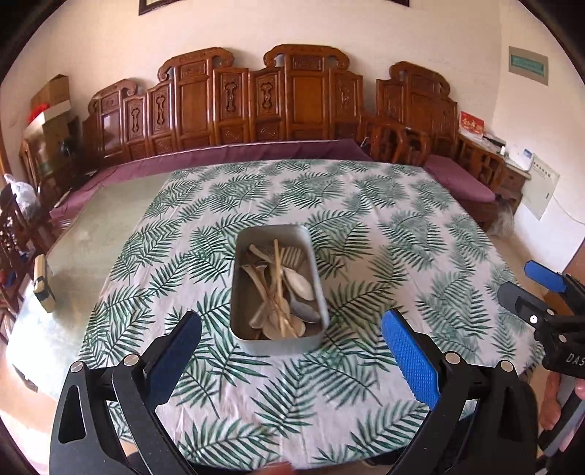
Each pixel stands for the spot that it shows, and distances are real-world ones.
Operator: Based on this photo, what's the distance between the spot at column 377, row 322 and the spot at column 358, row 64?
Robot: I get 1.494 m.
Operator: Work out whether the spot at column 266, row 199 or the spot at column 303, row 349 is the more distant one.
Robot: The spot at column 266, row 199 is further.
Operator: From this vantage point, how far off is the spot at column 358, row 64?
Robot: 1.020 m or so.
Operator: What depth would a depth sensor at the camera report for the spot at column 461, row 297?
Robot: The camera is 0.333 m from the spot at column 461, row 297.
